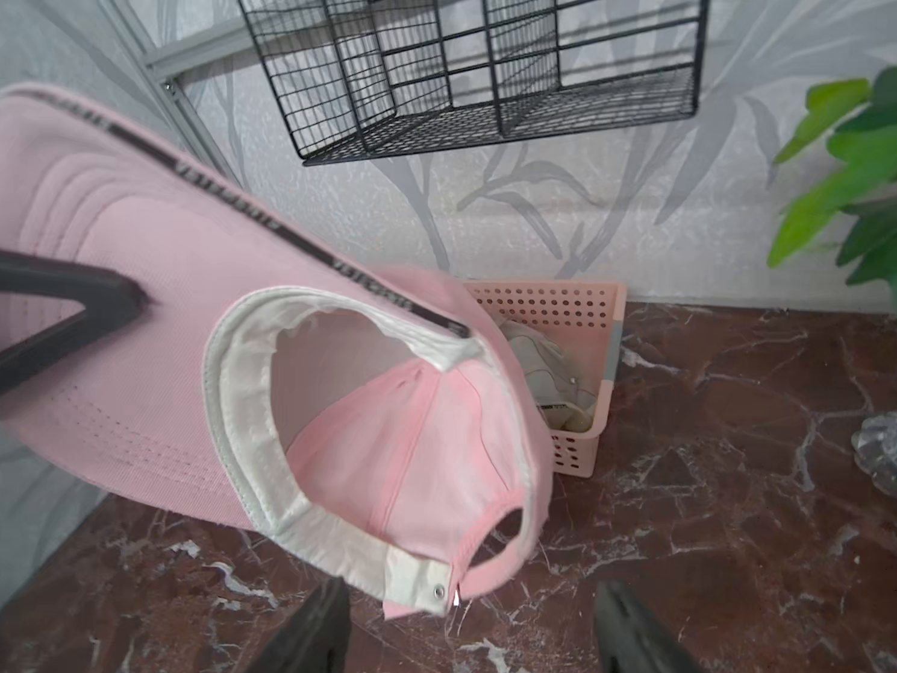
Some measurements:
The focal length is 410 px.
Please estimate the fingertips' distance from the pink fabric at [403, 448]. [centimetres]
=> Approximately 14.7 centimetres.
